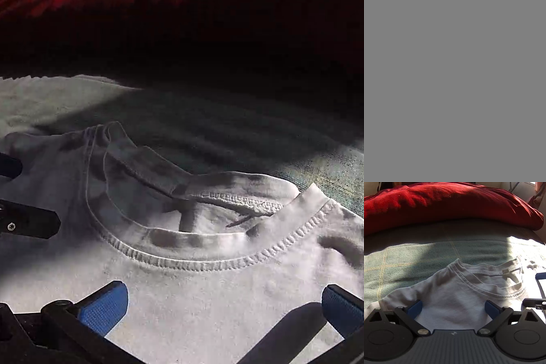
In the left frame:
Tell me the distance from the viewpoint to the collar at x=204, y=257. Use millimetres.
162 millimetres
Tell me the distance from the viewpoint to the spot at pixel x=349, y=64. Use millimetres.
282 millimetres
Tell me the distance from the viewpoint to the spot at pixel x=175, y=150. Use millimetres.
236 millimetres
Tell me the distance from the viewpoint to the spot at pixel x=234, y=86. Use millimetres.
295 millimetres
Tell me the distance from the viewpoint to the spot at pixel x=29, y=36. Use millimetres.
493 millimetres
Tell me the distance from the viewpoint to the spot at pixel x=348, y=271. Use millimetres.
149 millimetres
